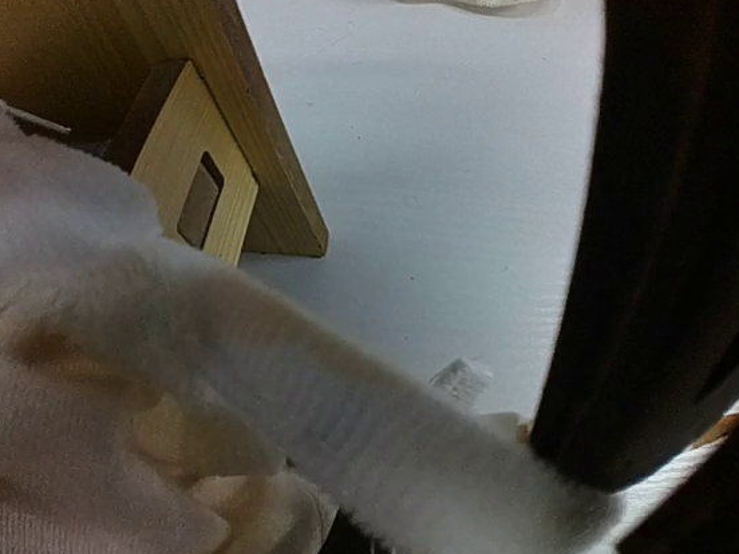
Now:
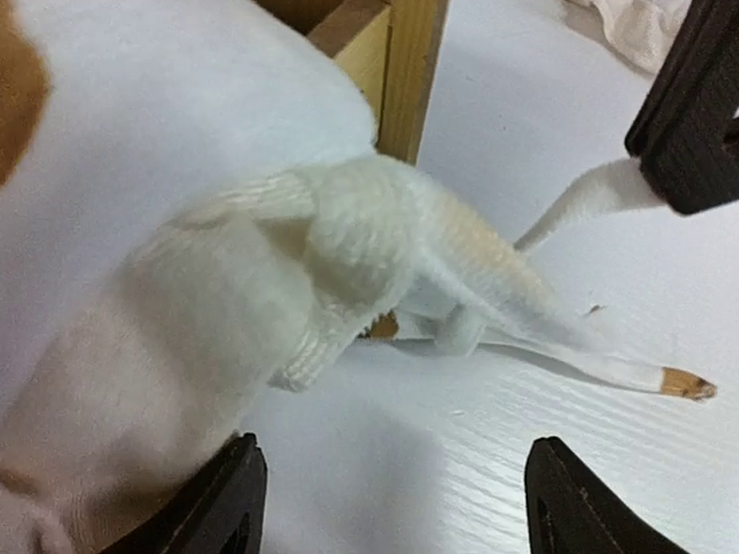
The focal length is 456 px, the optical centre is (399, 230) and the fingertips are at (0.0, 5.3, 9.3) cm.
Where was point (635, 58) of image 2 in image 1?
[477, 0]
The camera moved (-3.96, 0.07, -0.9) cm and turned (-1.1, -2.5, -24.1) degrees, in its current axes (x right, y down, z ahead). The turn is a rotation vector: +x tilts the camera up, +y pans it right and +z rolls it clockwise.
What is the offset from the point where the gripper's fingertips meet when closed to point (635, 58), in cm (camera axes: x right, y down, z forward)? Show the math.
Match in image 1: (477, 0)
Lens distortion: too large to triangulate
Depth by eye ≈ 24.6 cm
Right of the camera ≈ 14.8 cm
Down from the camera ≈ -10.8 cm
From the fingertips = (right, down, depth) − fingertips = (14.8, -10.8, 24.6) − (0.0, 5.3, 9.3) = (14.8, -16.1, 15.3) cm
Between the fingers? no
